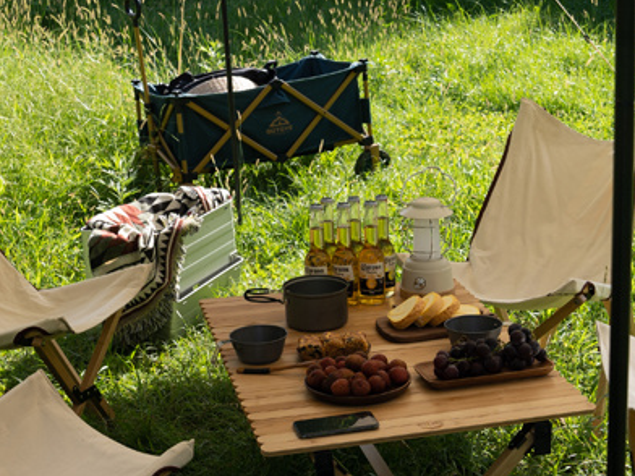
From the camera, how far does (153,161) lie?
18.8 feet

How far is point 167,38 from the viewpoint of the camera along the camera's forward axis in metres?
8.52

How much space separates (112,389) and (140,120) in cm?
206

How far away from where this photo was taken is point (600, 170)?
4.09 meters

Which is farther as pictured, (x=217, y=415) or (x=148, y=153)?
(x=148, y=153)

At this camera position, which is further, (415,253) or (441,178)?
(441,178)

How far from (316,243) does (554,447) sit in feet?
3.28

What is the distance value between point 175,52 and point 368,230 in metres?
4.53

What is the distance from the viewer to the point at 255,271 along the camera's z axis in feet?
16.2

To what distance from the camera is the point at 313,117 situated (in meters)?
5.77

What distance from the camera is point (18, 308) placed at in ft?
12.9

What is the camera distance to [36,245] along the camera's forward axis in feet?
16.5

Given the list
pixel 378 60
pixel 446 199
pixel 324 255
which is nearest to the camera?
pixel 324 255

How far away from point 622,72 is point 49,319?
2757mm

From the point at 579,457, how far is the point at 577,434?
0.10m

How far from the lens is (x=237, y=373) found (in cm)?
302

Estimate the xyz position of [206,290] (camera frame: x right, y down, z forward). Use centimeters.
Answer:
(-45, 22, 451)

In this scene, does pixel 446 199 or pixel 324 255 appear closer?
pixel 324 255

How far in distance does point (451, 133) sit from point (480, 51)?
5.36ft

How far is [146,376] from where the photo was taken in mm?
4109

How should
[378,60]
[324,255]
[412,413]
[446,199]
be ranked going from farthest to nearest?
1. [378,60]
2. [446,199]
3. [324,255]
4. [412,413]

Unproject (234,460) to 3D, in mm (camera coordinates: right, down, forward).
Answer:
(-263, 707, 3500)

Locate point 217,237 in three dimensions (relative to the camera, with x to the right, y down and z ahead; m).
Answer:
(-0.41, 0.00, 4.60)
